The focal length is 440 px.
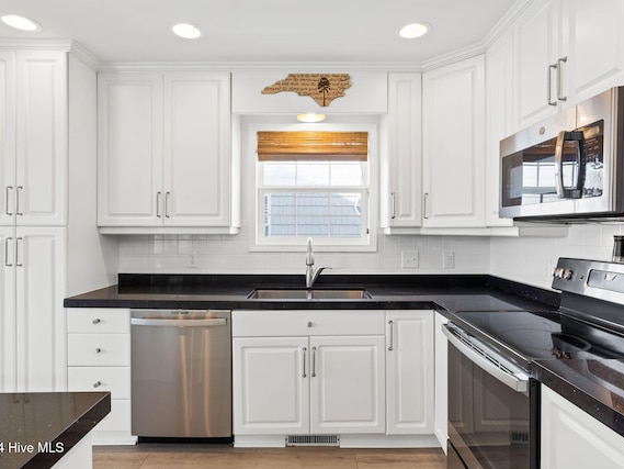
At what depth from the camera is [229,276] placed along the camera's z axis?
3070 millimetres

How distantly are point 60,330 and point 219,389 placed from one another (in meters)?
0.96

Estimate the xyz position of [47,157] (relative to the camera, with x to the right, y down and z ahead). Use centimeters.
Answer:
(-150, -44, 249)

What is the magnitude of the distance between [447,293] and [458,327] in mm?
721

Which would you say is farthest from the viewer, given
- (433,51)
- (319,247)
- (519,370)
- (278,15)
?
(319,247)

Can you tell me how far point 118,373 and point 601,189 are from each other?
8.07 feet

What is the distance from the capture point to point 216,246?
3090 millimetres

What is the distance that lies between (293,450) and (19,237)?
197 cm

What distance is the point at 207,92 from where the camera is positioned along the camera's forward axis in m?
2.78

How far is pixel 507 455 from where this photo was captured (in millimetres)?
1437

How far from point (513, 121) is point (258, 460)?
222 cm

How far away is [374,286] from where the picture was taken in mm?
3031

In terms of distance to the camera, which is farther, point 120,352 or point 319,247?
point 319,247

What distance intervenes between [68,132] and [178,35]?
33.0 inches

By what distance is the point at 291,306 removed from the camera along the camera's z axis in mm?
2407

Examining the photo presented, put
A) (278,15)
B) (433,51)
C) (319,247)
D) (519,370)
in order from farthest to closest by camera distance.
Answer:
(319,247), (433,51), (278,15), (519,370)

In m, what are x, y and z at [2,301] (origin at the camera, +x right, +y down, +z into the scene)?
(-1.75, 0.38, 2.47)

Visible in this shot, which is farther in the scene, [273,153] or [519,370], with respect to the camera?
[273,153]

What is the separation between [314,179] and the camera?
3.16 meters

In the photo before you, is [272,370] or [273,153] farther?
[273,153]

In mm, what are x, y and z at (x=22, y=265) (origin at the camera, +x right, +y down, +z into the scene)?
(-1635, 173, 2470)

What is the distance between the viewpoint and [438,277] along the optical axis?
9.97ft

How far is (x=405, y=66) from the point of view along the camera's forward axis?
275cm
